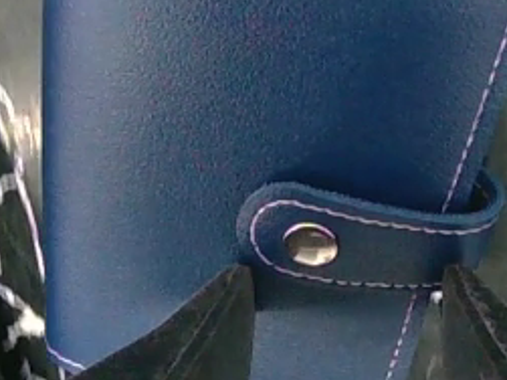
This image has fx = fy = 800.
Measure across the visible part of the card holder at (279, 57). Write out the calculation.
Physical size ~ 7.9 cm
Opposite edges: (45, 104), (499, 186)
Apparent size = sqrt((499 - 45)**2 + (186 - 104)**2) = 461 px
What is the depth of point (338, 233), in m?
0.135
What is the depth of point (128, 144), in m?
0.134
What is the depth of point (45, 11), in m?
0.126
